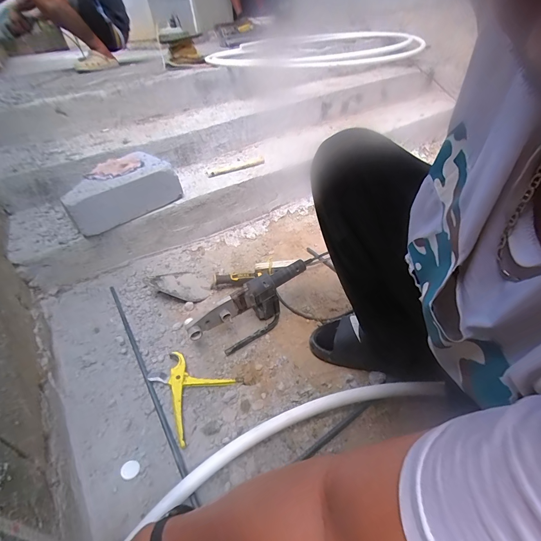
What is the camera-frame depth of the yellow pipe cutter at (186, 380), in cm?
64.1
